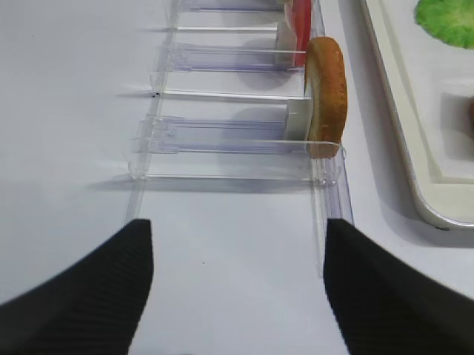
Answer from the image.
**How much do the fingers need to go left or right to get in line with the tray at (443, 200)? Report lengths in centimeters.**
The left/right displacement of the tray at (443, 200) relative to the tool tip is 17 centimeters to the right.

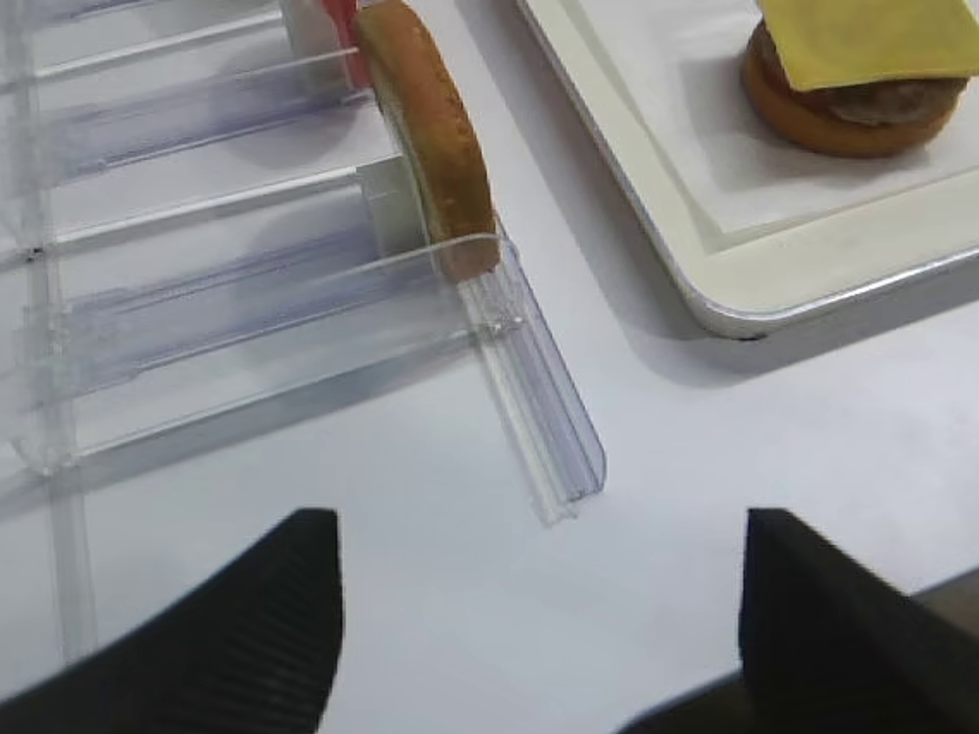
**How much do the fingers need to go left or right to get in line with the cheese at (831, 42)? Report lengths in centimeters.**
The left/right displacement of the cheese at (831, 42) relative to the tool tip is 12 centimeters to the right.

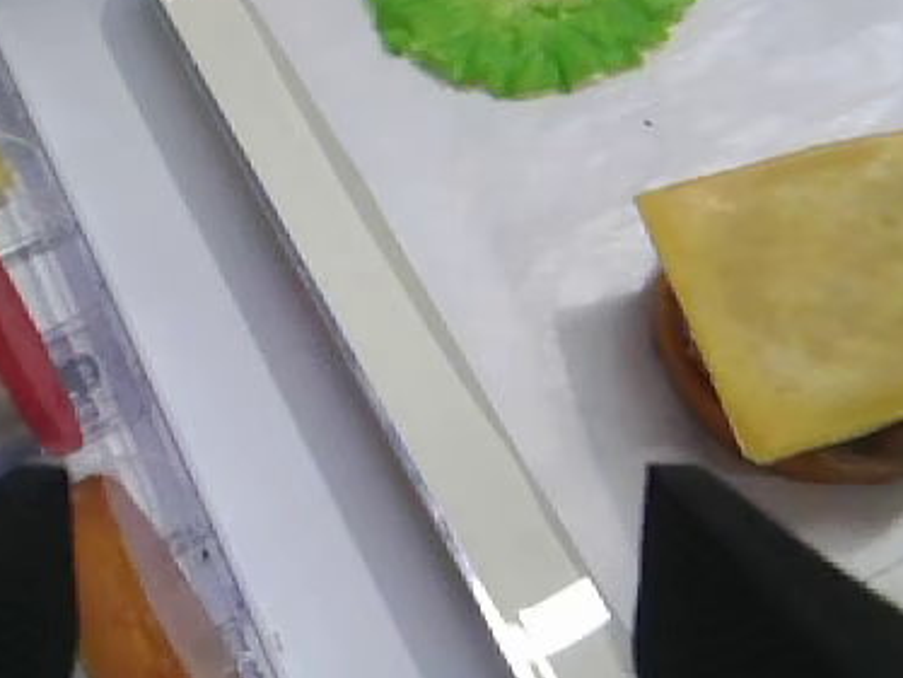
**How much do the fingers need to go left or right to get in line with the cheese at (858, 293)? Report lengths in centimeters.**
The left/right displacement of the cheese at (858, 293) relative to the tool tip is 13 centimeters to the right.

